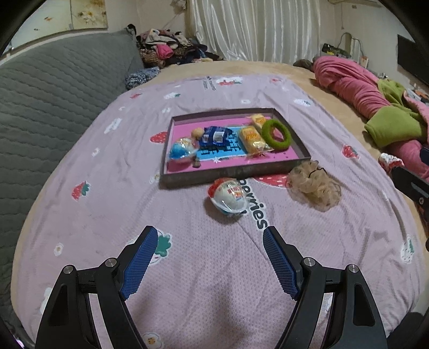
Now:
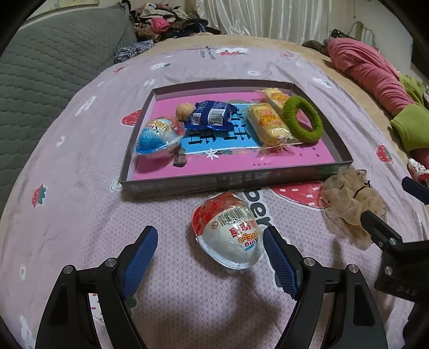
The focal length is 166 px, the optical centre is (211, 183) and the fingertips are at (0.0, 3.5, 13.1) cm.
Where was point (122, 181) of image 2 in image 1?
[162, 174]
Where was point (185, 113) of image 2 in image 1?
[198, 135]
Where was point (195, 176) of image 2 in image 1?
[208, 170]
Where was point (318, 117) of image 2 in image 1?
[288, 132]
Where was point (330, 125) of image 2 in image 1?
[297, 136]
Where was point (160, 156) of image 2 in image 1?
[185, 161]
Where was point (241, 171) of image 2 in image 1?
[234, 167]
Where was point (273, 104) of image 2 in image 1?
[256, 126]
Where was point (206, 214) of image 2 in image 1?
[215, 185]
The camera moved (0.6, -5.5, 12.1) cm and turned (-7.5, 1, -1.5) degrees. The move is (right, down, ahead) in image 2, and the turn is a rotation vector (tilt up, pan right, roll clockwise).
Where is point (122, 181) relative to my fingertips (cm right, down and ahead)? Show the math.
Same point in image 1: (162, 174)
Lens distortion: too large to triangulate
Depth ≈ 16.5 cm
Right of the camera ≈ -10.0 cm
Down from the camera ≈ -0.3 cm
From the fingertips = (right, down, depth) − fingertips = (-10.0, -0.3, 16.5) − (0.0, 3.5, 13.1) = (-10.0, -3.8, 3.4) cm
Between the fingers? no
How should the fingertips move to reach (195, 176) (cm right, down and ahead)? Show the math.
Same point in image 1: (208, 170)
Lens distortion: small
Without the rotation = (208, 170) rotated by (7.5, -1, 1.5) degrees = (206, 148)
Disparity in y = 148 − 176 = -28 px
Pixels from centre = 148 − 183 = -35 px
Depth = (focal length × move down − pixels from centre × move ahead) / disparity = (166 × (-5.5) − (-35) × 12.1) / (-28) = (-913 − (-423.5)) / (-28) = -489.5 / (-28) = 17.5 cm
Right of the camera = (x − centre x) × depth / focal length = (195 − 211) × 17.5 / 166 = -1.7 cm
Down from the camera = (y − centre y) × depth / focal length = (176 − 183) × 17.5 / 166 = -0.7 cm
From the fingertips = (right, down, depth) − fingertips = (-1.7, -0.7, 17.5) − (0.0, 3.5, 13.1) = (-1.7, -4.2, 4.4) cm
Between the fingers? no
